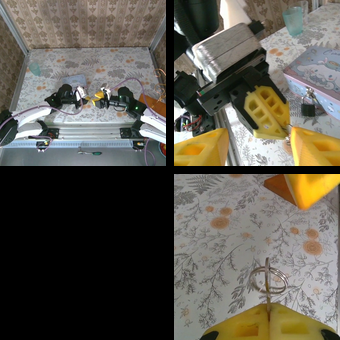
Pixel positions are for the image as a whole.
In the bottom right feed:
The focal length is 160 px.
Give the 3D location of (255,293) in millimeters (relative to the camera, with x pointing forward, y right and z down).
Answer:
(263, -2, 59)

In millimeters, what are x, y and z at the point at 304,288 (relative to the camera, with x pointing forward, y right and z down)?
(271, 79, 53)

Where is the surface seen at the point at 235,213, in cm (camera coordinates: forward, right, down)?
(37.9, -4.9, -10.0)

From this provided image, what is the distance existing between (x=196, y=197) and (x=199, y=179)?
0.083 metres

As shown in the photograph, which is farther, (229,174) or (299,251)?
(229,174)

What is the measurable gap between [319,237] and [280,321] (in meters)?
0.311

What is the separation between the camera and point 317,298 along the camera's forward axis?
0.261 meters

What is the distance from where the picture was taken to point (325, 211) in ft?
1.310

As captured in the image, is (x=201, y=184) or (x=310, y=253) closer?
(x=310, y=253)

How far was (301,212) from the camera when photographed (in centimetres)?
39.1

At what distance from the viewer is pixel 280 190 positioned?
42.2cm

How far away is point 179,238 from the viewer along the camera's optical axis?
32.7 centimetres

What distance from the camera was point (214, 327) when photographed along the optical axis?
0.219ft

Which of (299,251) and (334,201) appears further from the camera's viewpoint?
(334,201)

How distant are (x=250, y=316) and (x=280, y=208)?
36.2 cm

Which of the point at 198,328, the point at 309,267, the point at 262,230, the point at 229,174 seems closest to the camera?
the point at 198,328

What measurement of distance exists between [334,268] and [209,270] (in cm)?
22.6

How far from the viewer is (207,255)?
0.305 meters

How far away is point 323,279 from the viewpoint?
0.927 feet

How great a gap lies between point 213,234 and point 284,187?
0.231 meters

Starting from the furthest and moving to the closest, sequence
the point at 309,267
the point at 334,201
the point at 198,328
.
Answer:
the point at 334,201 > the point at 309,267 > the point at 198,328

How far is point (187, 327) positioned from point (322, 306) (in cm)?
20.1

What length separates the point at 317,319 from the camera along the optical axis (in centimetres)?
24.1
